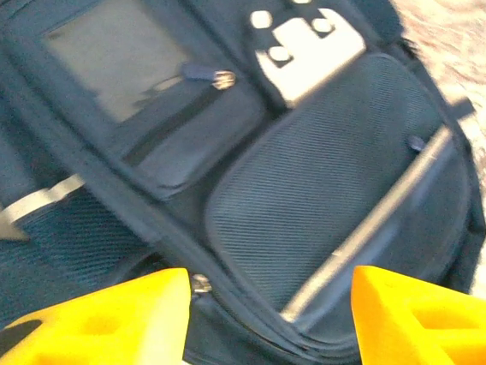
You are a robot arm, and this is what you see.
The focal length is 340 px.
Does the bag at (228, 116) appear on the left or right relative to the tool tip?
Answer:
left
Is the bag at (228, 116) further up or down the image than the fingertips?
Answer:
up
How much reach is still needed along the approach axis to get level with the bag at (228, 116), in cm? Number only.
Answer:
17.6
